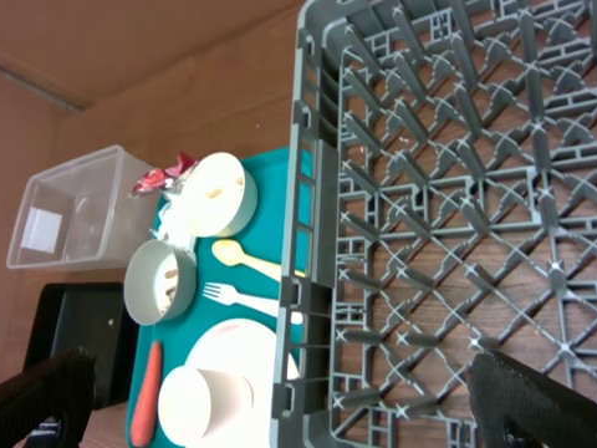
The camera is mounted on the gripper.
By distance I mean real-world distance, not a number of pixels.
Query: Distance between the spot at pixel 215,203 and the spot at pixel 54,40 please
A rough figure will do. Tell me briefly.
Result: My estimate is 52 cm.
Query: How far is the spot at pixel 54,40 from me, looking through this camera? A rough figure will do. Tell me briefly.
Result: 76 cm from the camera.
Query: So how far away from us is the spot at pixel 493,31 in this picture? A rough figure will do. Tell me briefly.
Result: The camera is 42 cm from the spot at pixel 493,31.
Query: How far do you reckon the spot at pixel 573,56 is from the spot at pixel 388,67? A rough figure will do. Tell me briefly.
Result: Estimated: 18 cm.
